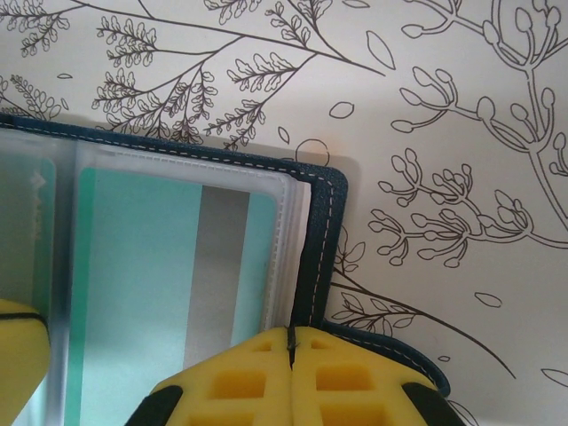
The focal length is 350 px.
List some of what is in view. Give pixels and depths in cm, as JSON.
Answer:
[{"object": "card holder", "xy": [320, 232], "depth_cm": 8.9}]

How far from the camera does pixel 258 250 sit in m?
0.089

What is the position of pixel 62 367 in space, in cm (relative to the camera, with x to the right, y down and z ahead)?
(-6.7, 4.6, 10.2)

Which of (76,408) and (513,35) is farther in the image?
(76,408)

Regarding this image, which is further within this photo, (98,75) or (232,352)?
(98,75)

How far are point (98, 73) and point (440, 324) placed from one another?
0.119m

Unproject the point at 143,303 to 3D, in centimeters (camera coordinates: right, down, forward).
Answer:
(-3.9, 2.5, 9.5)

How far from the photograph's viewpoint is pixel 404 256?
0.091 m

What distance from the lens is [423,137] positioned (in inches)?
3.42

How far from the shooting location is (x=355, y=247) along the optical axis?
0.093m

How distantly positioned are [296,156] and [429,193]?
3.5 centimetres

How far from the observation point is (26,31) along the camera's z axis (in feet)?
0.336

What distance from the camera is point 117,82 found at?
0.326 feet

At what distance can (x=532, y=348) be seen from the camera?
88 millimetres

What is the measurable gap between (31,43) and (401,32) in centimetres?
10.7

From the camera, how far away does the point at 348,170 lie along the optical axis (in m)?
0.091

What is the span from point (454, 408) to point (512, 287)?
0.121ft
